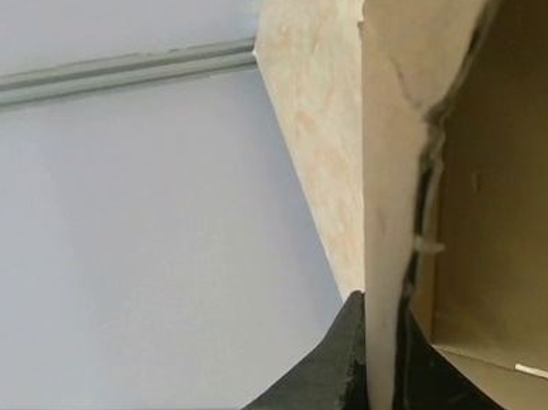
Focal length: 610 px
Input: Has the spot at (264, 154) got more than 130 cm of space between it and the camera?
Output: No
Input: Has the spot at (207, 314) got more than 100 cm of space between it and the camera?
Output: No
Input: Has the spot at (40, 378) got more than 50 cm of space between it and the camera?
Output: Yes
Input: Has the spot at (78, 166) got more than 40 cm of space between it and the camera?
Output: Yes
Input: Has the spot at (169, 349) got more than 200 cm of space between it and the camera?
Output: No
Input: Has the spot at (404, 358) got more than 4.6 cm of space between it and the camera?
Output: Yes
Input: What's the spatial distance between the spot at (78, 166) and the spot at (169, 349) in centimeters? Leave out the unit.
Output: 25.3
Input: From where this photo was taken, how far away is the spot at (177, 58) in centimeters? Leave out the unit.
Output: 84.0
